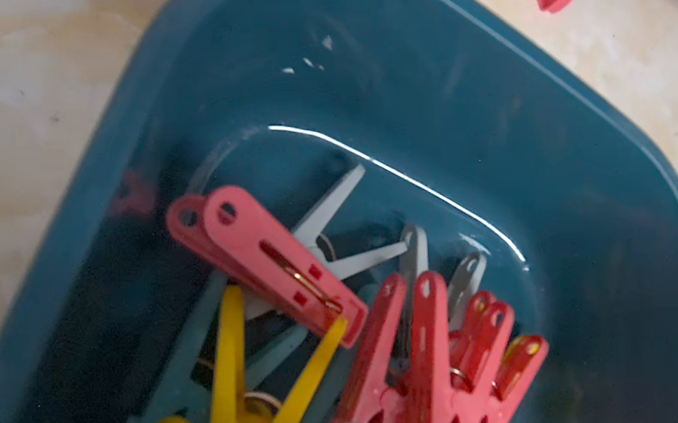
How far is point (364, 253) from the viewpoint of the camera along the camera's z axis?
0.15m

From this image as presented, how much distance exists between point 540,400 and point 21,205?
0.555 feet

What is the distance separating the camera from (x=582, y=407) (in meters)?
0.16

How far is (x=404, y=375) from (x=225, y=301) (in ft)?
0.19

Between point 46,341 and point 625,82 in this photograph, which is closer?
point 46,341

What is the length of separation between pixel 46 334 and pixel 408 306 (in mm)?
103

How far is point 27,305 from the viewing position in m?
0.07

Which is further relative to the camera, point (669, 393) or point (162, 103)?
point (669, 393)

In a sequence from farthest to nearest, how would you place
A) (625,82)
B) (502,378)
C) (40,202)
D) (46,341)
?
(625,82) > (502,378) > (40,202) > (46,341)

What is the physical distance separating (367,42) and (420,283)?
2.39 inches

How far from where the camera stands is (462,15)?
0.11 m

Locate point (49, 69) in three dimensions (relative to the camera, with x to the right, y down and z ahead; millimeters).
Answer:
(-72, -33, 140)

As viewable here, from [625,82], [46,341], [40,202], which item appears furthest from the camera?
[625,82]

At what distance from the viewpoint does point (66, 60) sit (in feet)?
0.47

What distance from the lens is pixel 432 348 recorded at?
12.7 cm

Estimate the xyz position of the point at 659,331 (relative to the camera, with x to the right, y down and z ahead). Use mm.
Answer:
(102, 36, 144)

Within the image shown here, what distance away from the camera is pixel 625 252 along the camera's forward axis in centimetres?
15.4

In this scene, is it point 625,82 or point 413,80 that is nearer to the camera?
point 413,80

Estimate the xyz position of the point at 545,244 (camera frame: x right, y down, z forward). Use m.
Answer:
(0.078, 0.012, 0.177)

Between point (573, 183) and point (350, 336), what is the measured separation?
0.275 feet

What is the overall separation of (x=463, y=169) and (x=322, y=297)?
2.69 inches

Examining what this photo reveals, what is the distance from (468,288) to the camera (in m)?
0.16

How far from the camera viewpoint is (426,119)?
14.9cm
